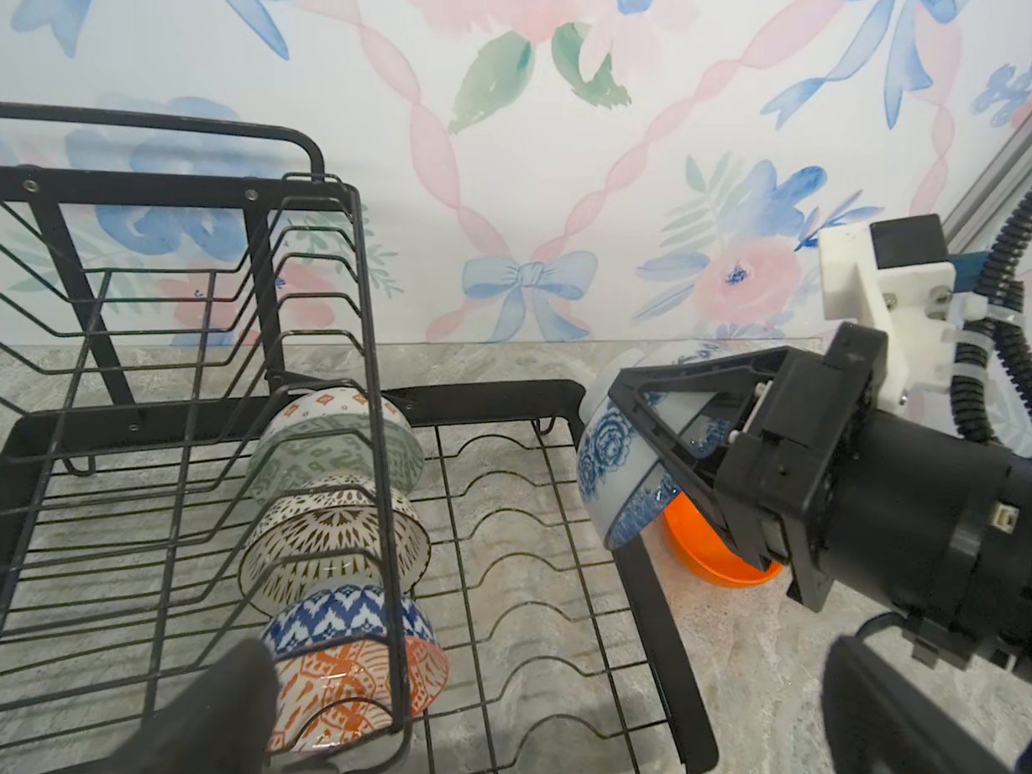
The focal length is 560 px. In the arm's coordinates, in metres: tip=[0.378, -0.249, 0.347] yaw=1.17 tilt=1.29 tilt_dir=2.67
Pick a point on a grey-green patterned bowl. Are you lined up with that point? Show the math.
Grey-green patterned bowl: at (296, 455)
Where the gripper would land if lowered straight down: below the picture
Error right in the picture ≈ -0.109 m
Error up in the picture ≈ 0.188 m
Picture right, in the arm's axes = (cos(yaw), sin(yaw)) = (cos(1.17), sin(1.17)) = (0.390, 0.921)
Picture up, in the arm's axes = (-sin(yaw), cos(yaw)) = (-0.921, 0.390)
Move = error right · picture right + error up · picture up = -0.109 · (0.390, 0.921) + 0.188 · (-0.921, 0.390) = (-0.216, -0.027) m
New position = tip + move = (0.378, -0.249) + (-0.216, -0.027) = (0.162, -0.276) m
Length of the move = √((-0.216)² + (-0.027)²) = 0.218 m
Lined up (within 0.02 m)? 0.218 ≥ 0.02, so no
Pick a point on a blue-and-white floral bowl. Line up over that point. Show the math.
Blue-and-white floral bowl: at (626, 487)
Where the gripper would land if lowered straight down: below the picture
Error right in the picture ≈ 0.062 m
Error up in the picture ≈ 0.109 m
Picture right, in the arm's axes = (cos(yaw), sin(yaw)) = (cos(1.17), sin(1.17)) = (0.390, 0.921)
Picture up, in the arm's axes = (-sin(yaw), cos(yaw)) = (-0.921, 0.390)
Move = error right · picture right + error up · picture up = 0.062 · (0.390, 0.921) + 0.109 · (-0.921, 0.390) = (-0.076, 0.100) m
New position = tip + move = (0.378, -0.249) + (-0.076, 0.100) = (0.302, -0.149) m
Length of the move = √((-0.076)² + 0.100²) = 0.126 m
Already lined up (within 0.02 m)? 0.126 ≥ 0.02, so no
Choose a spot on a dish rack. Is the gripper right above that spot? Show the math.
Dish rack: at (5, 518)
Where the gripper would land if lowered straight down: below the picture
Error right in the picture ≈ -0.273 m
Error up in the picture ≈ 0.154 m
Picture right, in the arm's axes = (cos(yaw), sin(yaw)) = (cos(1.17), sin(1.17)) = (0.390, 0.921)
Picture up, in the arm's axes = (-sin(yaw), cos(yaw)) = (-0.921, 0.390)
Move = error right · picture right + error up · picture up = -0.273 · (0.390, 0.921) + 0.154 · (-0.921, 0.390) = (-0.248, -0.191) m
New position = tip + move = (0.378, -0.249) + (-0.248, -0.191) = (0.130, -0.440) m
Length of the move = √((-0.248)² + (-0.191)²) = 0.313 m
Lined up (within 0.02 m)? 0.313 ≥ 0.02, so no
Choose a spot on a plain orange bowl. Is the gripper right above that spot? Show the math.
Plain orange bowl: at (688, 535)
Where the gripper would land if lowered straight down: below the picture
Error right in the picture ≈ 0.199 m
Error up in the picture ≈ 0.212 m
Picture right, in the arm's axes = (cos(yaw), sin(yaw)) = (cos(1.17), sin(1.17)) = (0.390, 0.921)
Picture up, in the arm's axes = (-sin(yaw), cos(yaw)) = (-0.921, 0.390)
Move = error right · picture right + error up · picture up = 0.199 · (0.390, 0.921) + 0.212 · (-0.921, 0.390) = (-0.118, 0.266) m
New position = tip + move = (0.378, -0.249) + (-0.118, 0.266) = (0.260, 0.017) m
Length of the move = √((-0.118)² + 0.266²) = 0.291 m
Lined up (within 0.02 m)? 0.291 ≥ 0.02, so no
